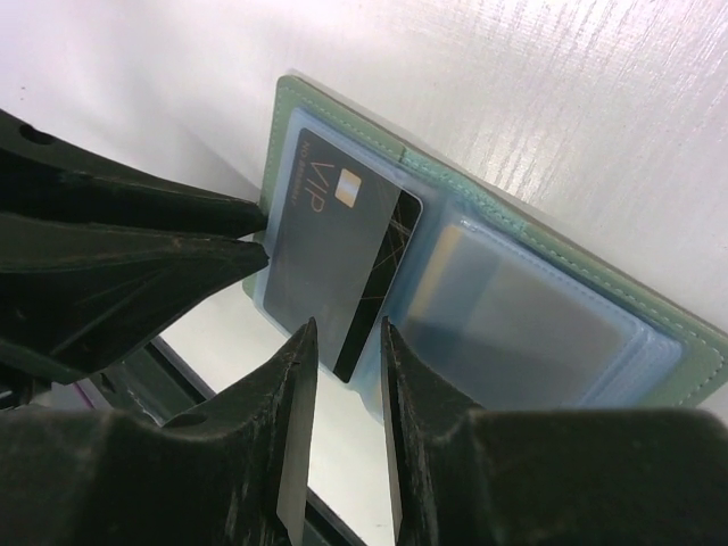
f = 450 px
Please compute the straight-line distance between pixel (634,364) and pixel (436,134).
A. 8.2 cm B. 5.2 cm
A

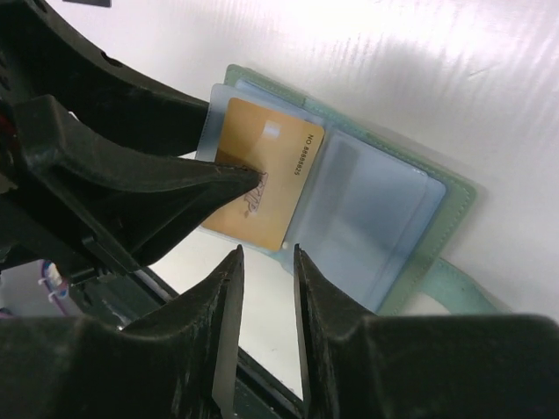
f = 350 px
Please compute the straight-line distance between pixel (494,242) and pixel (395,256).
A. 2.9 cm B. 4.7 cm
B

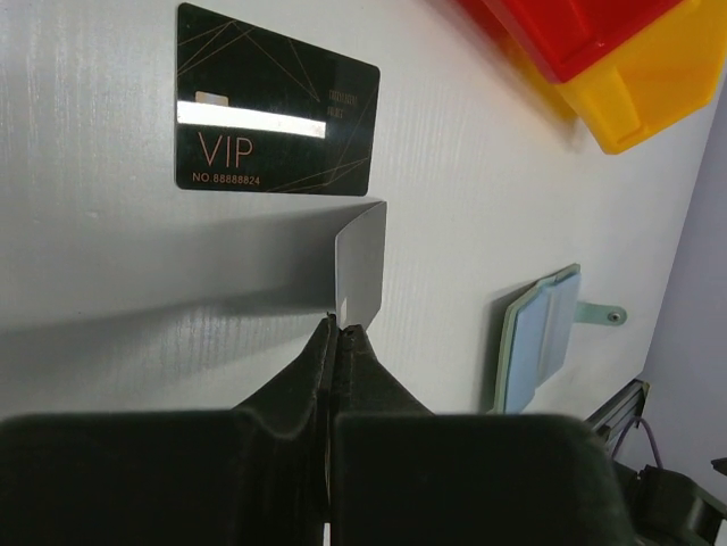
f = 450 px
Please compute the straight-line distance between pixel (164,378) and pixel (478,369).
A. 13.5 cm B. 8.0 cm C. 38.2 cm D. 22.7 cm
D

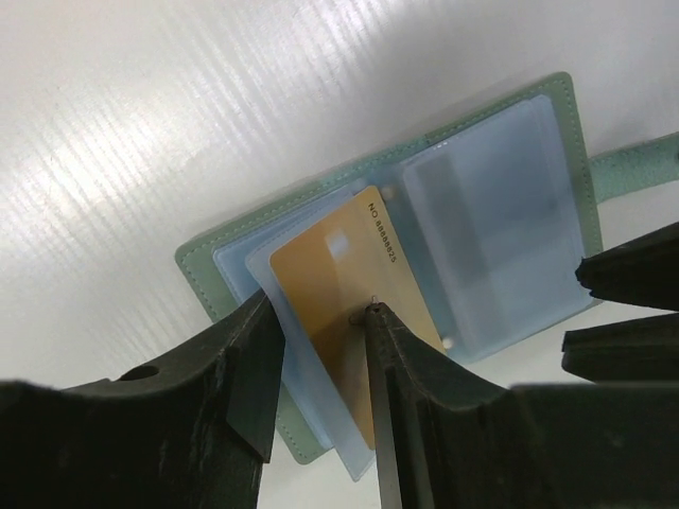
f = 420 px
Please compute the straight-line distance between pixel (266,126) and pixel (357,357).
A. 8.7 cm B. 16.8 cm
A

